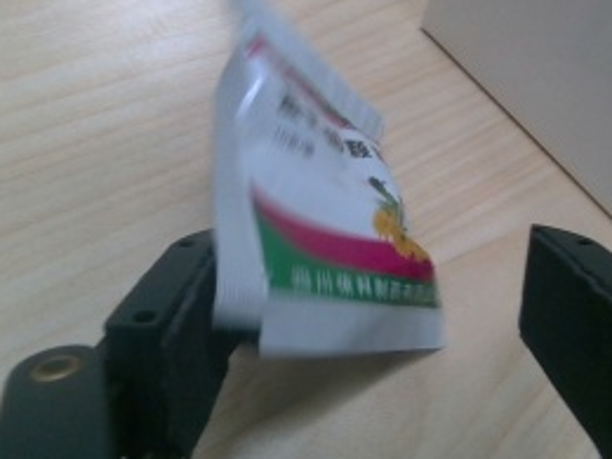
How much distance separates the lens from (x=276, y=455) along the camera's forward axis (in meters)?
0.110

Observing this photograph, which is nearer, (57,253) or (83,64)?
(57,253)

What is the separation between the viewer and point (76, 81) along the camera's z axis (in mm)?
152

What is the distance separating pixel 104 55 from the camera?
6.25 inches

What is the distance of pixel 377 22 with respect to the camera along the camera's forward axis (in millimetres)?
191

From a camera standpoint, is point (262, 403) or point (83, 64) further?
point (83, 64)

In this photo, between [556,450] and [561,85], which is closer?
[556,450]

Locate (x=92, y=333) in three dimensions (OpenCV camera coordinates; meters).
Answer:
(-0.048, 0.023, 0.117)

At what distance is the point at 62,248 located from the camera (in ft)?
0.412

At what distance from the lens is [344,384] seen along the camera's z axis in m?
0.120

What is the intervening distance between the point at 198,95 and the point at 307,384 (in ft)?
0.303

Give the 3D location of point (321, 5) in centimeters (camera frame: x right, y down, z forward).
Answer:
(0.6, -8.3, 18.9)

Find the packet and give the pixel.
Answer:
(333,224)

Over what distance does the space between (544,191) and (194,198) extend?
0.109 metres

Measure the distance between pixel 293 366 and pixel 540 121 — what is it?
11.3 cm

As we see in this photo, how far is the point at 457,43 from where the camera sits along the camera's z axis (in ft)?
0.586

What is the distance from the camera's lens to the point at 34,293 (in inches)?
4.69

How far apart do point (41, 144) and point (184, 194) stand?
0.133 ft
